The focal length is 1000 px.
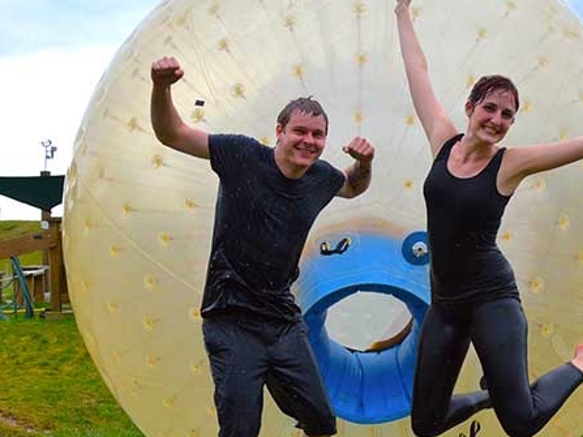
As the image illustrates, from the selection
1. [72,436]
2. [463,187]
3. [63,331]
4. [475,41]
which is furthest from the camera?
[63,331]

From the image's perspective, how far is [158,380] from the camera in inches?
166

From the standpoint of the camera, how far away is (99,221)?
4.28 metres

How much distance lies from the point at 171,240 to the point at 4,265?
33.3m

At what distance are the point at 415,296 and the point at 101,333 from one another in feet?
4.78

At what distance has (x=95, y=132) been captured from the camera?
4486 millimetres

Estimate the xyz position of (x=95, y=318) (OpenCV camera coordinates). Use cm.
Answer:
(-84, 44, 439)

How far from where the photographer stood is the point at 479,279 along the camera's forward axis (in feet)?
11.3

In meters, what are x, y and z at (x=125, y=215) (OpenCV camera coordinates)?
(-0.67, -0.01, 4.18)

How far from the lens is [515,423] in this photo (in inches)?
136

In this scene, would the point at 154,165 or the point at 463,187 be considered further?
the point at 154,165

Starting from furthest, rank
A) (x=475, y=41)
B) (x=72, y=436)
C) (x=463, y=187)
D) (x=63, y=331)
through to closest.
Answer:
(x=63, y=331)
(x=72, y=436)
(x=475, y=41)
(x=463, y=187)

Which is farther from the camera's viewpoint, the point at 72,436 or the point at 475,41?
the point at 72,436

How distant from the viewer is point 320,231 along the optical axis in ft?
12.7

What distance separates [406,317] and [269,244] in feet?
6.10

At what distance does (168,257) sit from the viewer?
4051 millimetres

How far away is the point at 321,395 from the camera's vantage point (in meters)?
3.62

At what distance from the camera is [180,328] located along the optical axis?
4068mm

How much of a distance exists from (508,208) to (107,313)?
173 cm

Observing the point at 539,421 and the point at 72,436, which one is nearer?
the point at 539,421

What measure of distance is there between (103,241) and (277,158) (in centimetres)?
107

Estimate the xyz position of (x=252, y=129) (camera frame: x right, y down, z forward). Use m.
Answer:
(-0.15, -0.34, 3.91)

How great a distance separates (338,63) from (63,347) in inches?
308
